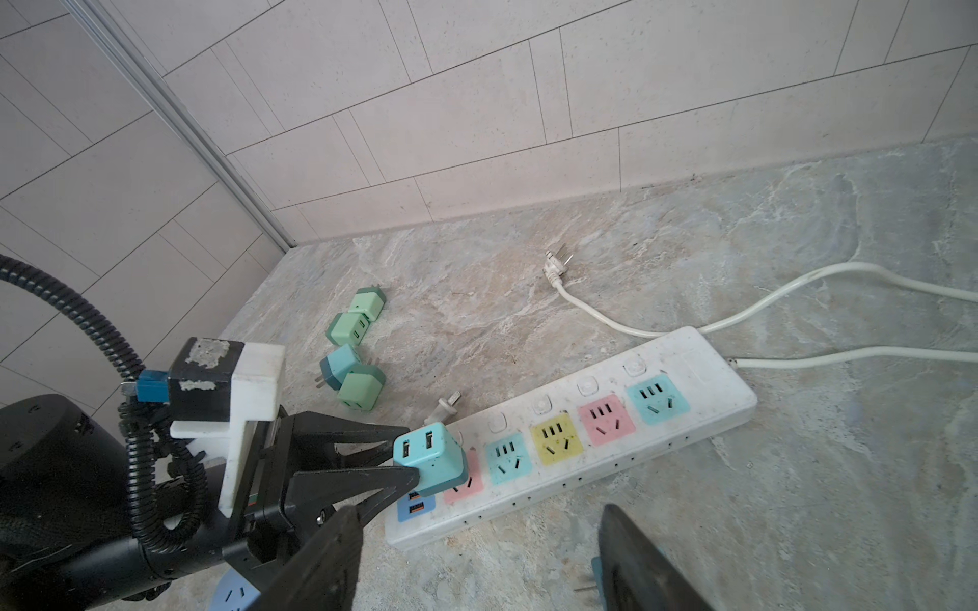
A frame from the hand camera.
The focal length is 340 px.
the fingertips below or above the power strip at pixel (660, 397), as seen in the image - Below
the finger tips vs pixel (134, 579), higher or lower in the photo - Higher
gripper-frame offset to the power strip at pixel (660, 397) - Right by 5.8 in, then down by 3.3 in, then forward by 6.3 in
